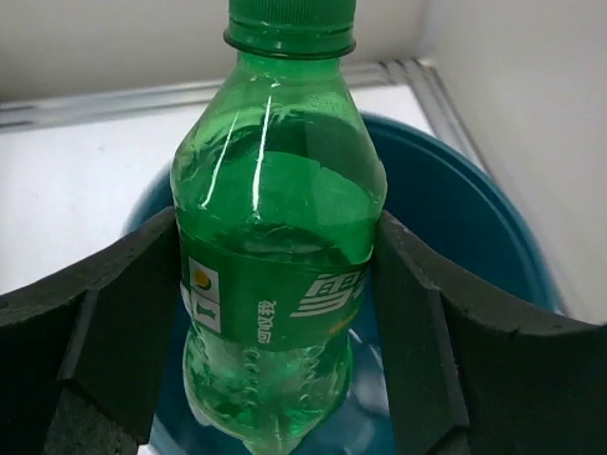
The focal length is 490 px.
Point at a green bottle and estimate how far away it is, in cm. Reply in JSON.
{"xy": [278, 223], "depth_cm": 11.4}
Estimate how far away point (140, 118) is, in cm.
68.5
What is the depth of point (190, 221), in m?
0.119
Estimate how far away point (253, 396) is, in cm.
14.8
